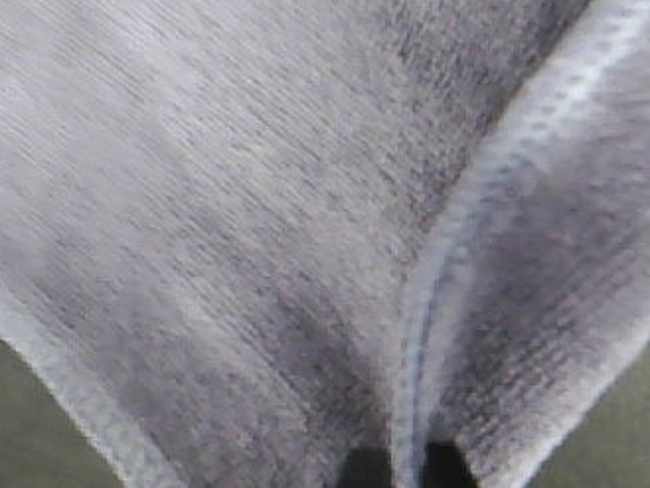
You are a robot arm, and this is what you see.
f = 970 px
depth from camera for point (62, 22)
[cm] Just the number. 19.7
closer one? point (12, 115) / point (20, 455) point (12, 115)
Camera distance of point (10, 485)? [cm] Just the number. 23.5
